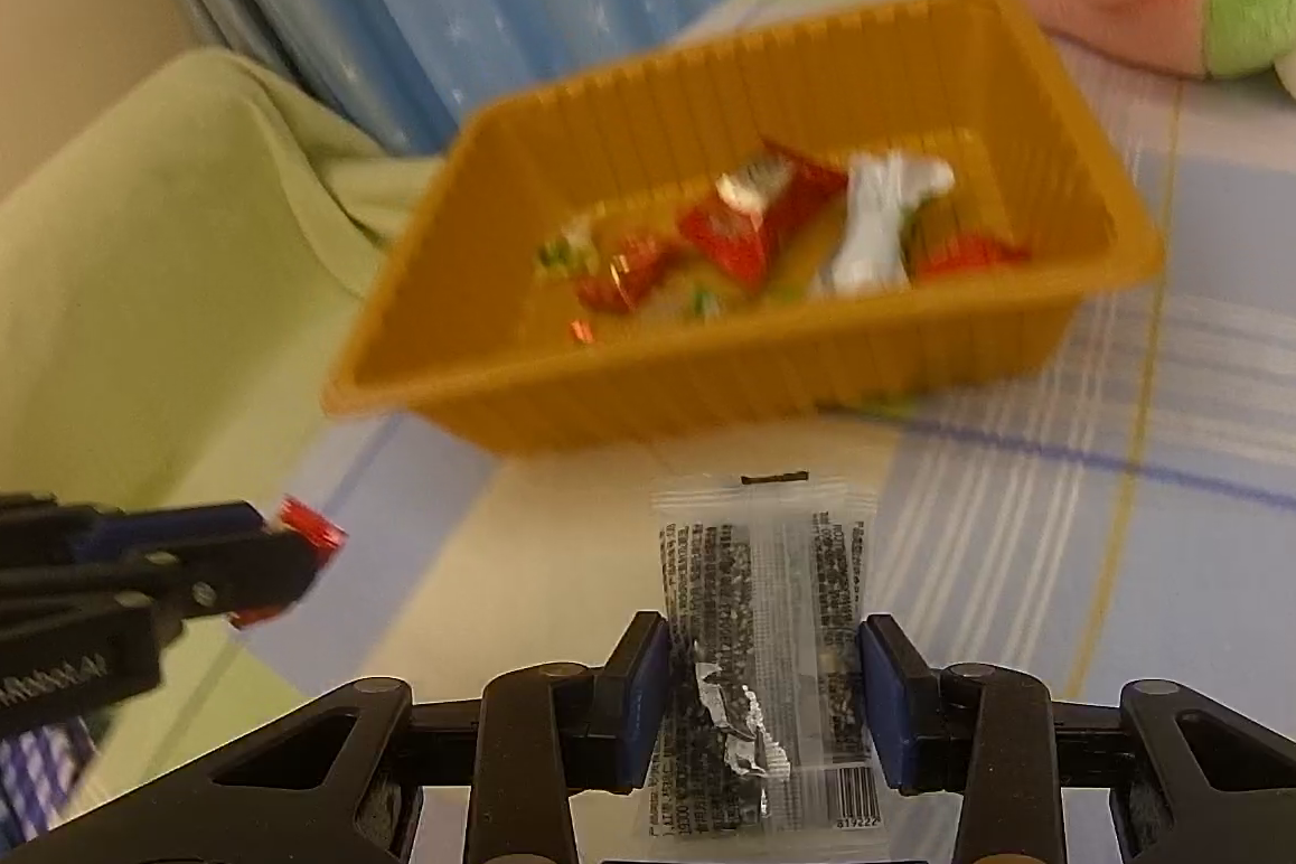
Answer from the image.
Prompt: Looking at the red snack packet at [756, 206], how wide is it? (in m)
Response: 0.037 m.

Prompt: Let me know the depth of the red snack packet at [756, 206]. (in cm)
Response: 32.8 cm.

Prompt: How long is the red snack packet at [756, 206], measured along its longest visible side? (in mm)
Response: 59 mm.

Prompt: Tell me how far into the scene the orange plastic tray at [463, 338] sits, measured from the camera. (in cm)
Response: 33.1 cm.

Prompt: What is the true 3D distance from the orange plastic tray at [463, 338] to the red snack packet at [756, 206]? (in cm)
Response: 13.1 cm.

